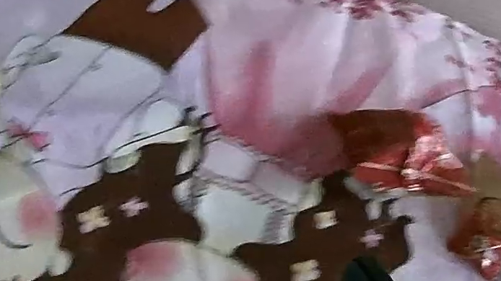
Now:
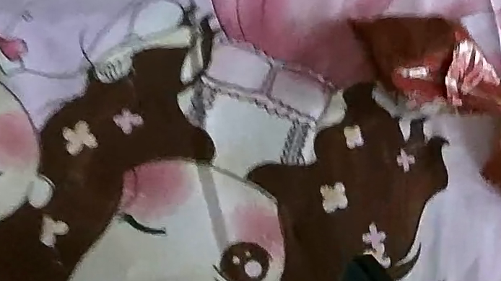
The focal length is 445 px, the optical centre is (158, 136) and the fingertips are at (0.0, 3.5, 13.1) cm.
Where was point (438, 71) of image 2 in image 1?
[397, 163]
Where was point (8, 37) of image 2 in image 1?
[34, 130]
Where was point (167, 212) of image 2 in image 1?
out of view
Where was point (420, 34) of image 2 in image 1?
[386, 129]
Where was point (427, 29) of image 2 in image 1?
[393, 124]
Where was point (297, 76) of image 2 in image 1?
[279, 167]
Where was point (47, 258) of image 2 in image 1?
out of view
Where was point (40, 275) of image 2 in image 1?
out of view
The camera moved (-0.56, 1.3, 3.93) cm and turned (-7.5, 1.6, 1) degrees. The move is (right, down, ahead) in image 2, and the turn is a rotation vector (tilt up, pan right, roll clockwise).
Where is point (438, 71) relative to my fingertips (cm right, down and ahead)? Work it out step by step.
In image 1: (397, 163)
Lens distortion: too large to triangulate
Estimated depth ~ 15.9 cm
Right of the camera ~ 11.8 cm
Down from the camera ~ -2.7 cm
Offset = (right, down, depth) - fingertips = (11.8, -2.7, 15.9) - (0.0, 3.5, 13.1) = (11.8, -6.2, 2.8) cm
If I closed now, would that point be between the fingertips? no
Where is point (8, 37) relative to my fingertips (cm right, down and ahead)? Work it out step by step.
In image 1: (34, 130)
Lens distortion: too large to triangulate
Estimated depth ~ 19.8 cm
Right of the camera ~ -7.1 cm
Down from the camera ~ -4.7 cm
Offset = (right, down, depth) - fingertips = (-7.1, -4.7, 19.8) - (0.0, 3.5, 13.1) = (-7.1, -8.2, 6.7) cm
If I closed now, would that point be between the fingertips? no
